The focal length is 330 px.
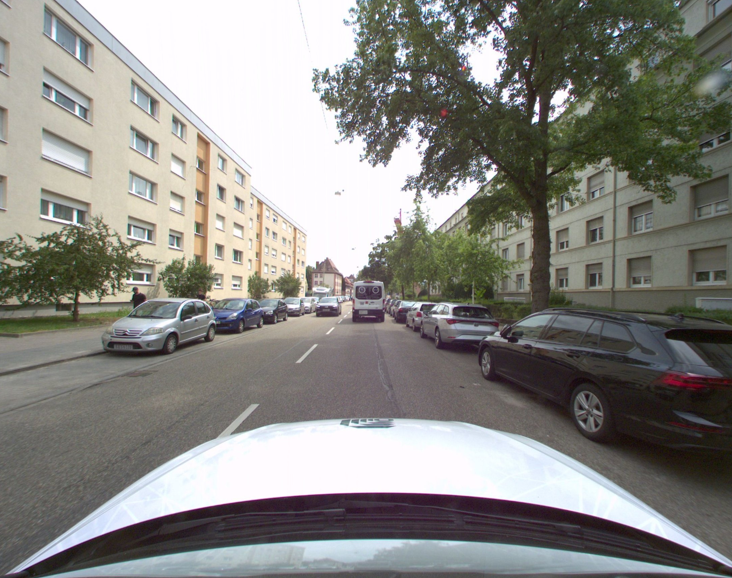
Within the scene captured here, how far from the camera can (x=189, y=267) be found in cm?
2606

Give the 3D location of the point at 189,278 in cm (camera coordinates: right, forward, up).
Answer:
(-1214, 2224, 69)

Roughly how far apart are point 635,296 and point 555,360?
1931 centimetres

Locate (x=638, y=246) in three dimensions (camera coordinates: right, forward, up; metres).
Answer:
(15.36, 18.66, 2.34)

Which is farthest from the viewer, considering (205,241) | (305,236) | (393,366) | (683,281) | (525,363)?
(305,236)

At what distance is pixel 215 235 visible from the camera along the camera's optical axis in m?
30.1

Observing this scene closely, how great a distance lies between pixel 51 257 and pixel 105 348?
753cm

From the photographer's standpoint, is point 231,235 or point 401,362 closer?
point 401,362

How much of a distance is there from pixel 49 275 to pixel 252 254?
33.2 m

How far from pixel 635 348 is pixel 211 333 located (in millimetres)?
11497

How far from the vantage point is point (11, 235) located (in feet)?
44.8

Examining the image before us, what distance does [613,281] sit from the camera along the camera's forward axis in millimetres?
20383

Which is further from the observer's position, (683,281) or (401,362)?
(683,281)

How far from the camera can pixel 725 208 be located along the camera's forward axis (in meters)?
14.7

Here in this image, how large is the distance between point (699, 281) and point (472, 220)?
10.7 metres

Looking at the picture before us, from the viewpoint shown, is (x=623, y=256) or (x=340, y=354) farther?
(x=623, y=256)

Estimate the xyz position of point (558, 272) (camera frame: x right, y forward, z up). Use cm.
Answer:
(1543, 2641, 130)

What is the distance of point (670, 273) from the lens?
1666 cm

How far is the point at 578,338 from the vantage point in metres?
4.19

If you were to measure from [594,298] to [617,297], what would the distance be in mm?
2072

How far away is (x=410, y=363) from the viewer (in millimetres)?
7365

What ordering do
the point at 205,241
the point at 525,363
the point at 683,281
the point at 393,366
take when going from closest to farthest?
1. the point at 525,363
2. the point at 393,366
3. the point at 683,281
4. the point at 205,241

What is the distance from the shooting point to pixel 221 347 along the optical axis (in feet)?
33.7
